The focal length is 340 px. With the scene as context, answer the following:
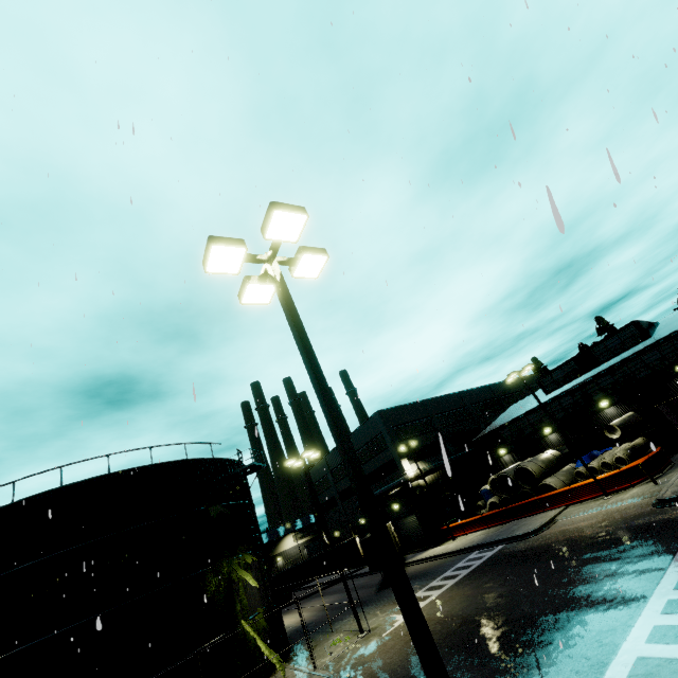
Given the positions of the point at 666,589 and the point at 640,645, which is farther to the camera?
the point at 666,589

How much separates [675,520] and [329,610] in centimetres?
2558

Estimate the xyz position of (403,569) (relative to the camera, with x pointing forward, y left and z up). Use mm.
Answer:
(4203, -795, -2857)

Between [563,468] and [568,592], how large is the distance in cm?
2131

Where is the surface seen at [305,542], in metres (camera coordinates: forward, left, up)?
(72.81, 7.17, -43.80)

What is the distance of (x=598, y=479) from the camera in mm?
23734

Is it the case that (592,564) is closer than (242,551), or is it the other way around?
(592,564)

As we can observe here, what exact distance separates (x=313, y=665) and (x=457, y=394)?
38.9 meters

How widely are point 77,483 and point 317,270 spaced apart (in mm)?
18952

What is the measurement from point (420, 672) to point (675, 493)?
1577cm

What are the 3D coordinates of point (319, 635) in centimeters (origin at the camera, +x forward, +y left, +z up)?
(2225, 129, -1943)

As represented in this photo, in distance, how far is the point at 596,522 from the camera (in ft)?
63.7

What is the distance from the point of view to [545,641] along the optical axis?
10523 millimetres

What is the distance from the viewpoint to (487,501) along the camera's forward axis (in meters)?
36.4

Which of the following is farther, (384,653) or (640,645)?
(384,653)

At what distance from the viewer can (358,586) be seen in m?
33.5

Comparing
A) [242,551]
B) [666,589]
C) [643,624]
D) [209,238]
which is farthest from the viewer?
[242,551]

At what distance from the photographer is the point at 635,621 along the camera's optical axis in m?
9.52

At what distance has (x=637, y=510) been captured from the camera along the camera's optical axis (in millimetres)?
18422

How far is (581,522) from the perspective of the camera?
2077cm

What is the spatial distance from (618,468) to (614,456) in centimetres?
93

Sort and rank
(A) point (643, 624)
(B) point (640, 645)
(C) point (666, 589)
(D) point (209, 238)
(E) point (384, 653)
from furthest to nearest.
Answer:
(E) point (384, 653)
(C) point (666, 589)
(A) point (643, 624)
(B) point (640, 645)
(D) point (209, 238)

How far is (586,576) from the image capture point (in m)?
13.5
